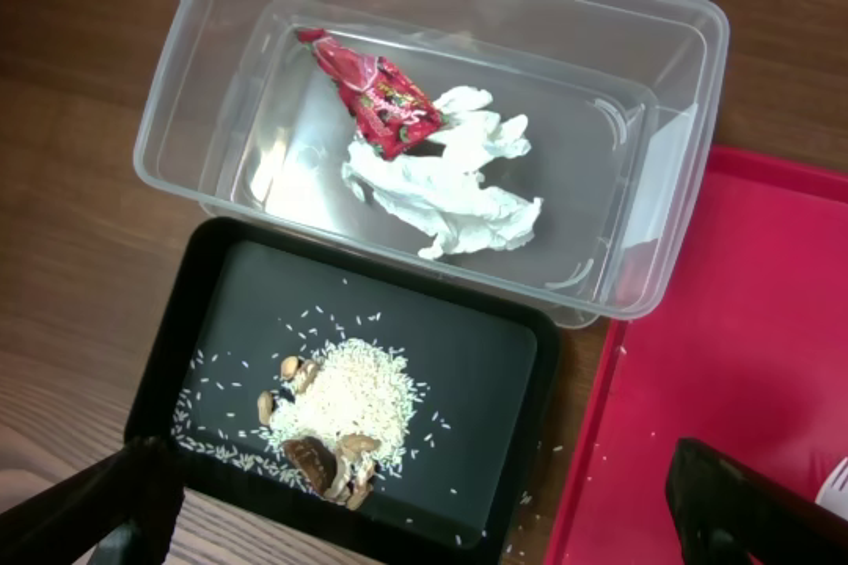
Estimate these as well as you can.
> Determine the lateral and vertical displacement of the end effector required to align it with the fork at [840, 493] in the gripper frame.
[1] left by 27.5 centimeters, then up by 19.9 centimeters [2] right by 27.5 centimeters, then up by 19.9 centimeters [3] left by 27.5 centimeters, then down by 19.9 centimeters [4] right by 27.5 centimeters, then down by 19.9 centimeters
[4] right by 27.5 centimeters, then down by 19.9 centimeters
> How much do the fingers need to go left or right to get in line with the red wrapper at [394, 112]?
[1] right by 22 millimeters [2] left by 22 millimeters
[2] left by 22 millimeters
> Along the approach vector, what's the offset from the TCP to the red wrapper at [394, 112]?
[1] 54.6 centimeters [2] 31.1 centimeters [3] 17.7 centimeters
[2] 31.1 centimeters
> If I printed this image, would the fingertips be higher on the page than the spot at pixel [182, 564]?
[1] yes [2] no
[1] yes
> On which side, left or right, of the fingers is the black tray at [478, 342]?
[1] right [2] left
[1] right
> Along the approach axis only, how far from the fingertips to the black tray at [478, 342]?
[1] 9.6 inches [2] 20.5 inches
[1] 9.6 inches
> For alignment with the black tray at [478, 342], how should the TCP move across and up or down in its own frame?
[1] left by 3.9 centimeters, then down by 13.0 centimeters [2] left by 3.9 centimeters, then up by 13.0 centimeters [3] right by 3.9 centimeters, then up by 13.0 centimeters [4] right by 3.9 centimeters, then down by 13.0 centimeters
[4] right by 3.9 centimeters, then down by 13.0 centimeters
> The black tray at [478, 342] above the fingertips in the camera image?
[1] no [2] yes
[2] yes
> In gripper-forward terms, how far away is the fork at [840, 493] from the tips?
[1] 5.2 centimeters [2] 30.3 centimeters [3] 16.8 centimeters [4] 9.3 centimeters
[3] 16.8 centimeters
